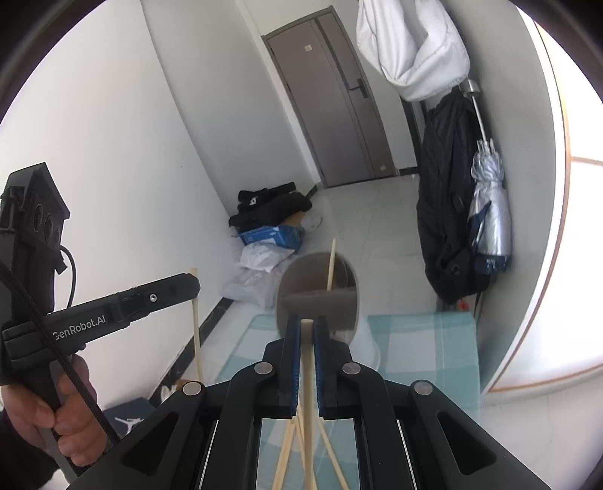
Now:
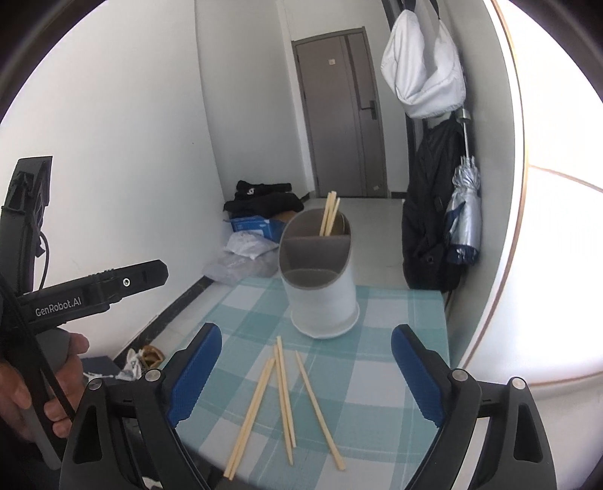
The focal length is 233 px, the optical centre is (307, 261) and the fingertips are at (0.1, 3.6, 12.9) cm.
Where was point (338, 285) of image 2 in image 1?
[354, 339]
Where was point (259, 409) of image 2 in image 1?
[285, 476]
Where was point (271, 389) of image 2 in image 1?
[294, 454]
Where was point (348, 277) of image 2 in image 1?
[363, 325]
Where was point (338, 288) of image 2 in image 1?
[355, 341]
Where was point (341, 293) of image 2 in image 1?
[358, 344]
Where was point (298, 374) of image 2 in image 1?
[319, 438]
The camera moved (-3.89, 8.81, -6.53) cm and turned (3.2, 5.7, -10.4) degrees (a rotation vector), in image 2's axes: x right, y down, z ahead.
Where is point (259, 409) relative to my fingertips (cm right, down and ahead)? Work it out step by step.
In image 1: (285, 476)
Lens distortion: too large to triangulate
Depth ≈ 25.1 cm
Right of the camera ≈ -6.1 cm
Down from the camera ≈ 19.0 cm
From the fingertips = (right, down, depth) − fingertips = (-6.1, 19.0, 25.1) − (0.1, 3.6, 12.9) = (-6.2, 15.4, 12.2) cm
Between the fingers? no
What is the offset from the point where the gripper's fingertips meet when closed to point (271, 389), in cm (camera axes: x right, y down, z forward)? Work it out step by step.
In image 1: (294, 454)
Lens distortion: too large to triangulate
Depth ≈ 27.9 cm
Right of the camera ≈ -4.9 cm
Down from the camera ≈ 17.3 cm
From the fingertips = (right, down, depth) − fingertips = (-4.9, 17.3, 27.9) − (0.1, 3.6, 12.9) = (-5.0, 13.7, 15.0) cm
Between the fingers? no
